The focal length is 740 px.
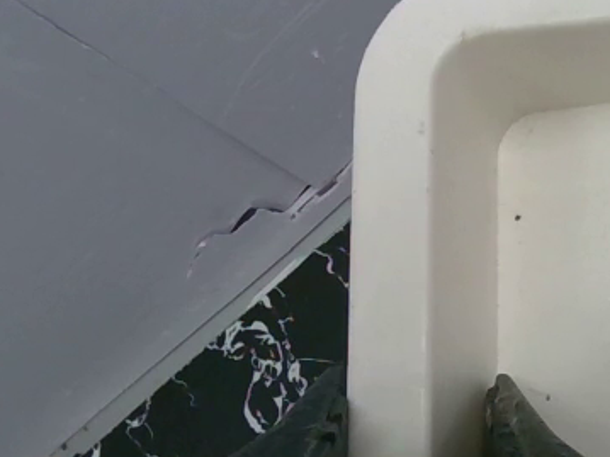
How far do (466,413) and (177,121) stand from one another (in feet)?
0.900

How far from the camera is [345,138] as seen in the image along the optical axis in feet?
1.410

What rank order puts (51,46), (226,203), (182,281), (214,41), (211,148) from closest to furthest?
(51,46), (214,41), (211,148), (226,203), (182,281)

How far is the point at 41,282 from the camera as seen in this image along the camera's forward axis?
1.365ft

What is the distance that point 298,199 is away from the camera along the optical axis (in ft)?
1.498

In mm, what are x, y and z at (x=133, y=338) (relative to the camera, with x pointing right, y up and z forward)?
(-107, -71, 487)

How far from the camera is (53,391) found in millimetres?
497

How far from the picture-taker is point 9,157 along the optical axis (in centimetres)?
34.9

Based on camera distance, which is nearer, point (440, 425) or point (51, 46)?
point (440, 425)

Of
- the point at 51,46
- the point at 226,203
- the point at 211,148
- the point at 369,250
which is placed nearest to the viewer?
the point at 369,250

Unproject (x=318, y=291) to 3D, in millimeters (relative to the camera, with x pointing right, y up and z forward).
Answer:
(9, -39, 452)

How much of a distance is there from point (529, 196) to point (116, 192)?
0.279 m

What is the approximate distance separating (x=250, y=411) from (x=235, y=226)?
4.52 inches

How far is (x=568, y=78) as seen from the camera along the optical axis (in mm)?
138

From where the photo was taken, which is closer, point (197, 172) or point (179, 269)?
point (197, 172)

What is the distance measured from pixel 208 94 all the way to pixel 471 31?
9.92 inches

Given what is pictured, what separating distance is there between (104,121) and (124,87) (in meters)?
0.020

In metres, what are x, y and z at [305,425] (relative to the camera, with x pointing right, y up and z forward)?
(0.000, -0.029, 0.109)

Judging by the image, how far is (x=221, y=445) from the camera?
465 mm

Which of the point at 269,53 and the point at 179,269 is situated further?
the point at 179,269

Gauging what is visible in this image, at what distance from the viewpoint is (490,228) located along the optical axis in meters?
0.145

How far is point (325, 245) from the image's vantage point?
0.456 metres

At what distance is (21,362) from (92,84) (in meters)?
0.202
